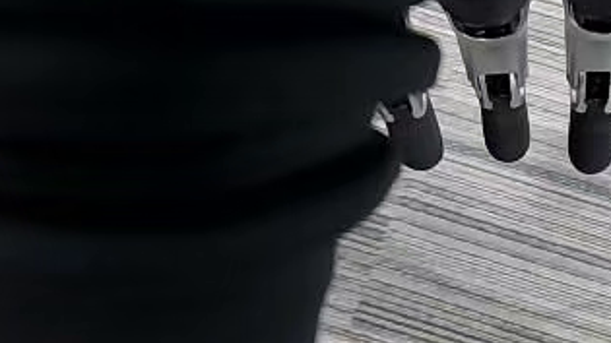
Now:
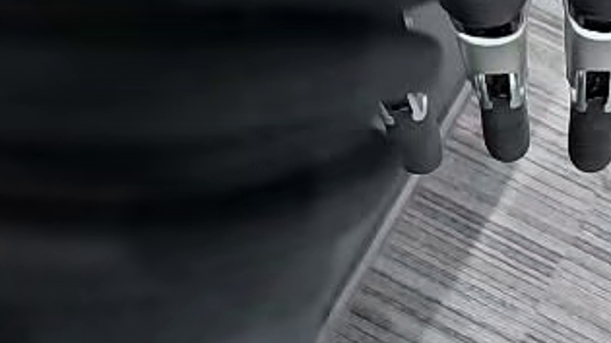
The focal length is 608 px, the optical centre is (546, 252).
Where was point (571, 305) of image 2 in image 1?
[407, 263]
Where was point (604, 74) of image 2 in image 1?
on the gripper
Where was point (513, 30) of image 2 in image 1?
on the gripper
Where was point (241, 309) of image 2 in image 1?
on the gripper
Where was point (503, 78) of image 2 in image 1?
on the gripper
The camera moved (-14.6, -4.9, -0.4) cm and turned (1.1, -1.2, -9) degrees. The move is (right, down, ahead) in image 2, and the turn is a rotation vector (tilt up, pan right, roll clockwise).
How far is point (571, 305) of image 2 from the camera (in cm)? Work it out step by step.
In image 1: (407, 263)
Lens distortion: small
With the camera's turn undone = (407, 263) rotated by (-1.1, 1.2, 9) degrees = (419, 254)
Disparity in x = 419 - 571 = -152 px
Pixels from centre = 419 - 546 = -127 px
Depth = (focal length * move right - pixels from centre * move ahead) / disparity = (608 * (-14.6) - (-127) * (-0.4)) / (-152) = (-8876.8 - 50.8) / (-152) = -8927.6 / (-152) = 58.7 cm
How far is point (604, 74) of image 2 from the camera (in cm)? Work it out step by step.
In image 1: it moves with the camera, so can't triangulate
Depth: about 17.3 cm
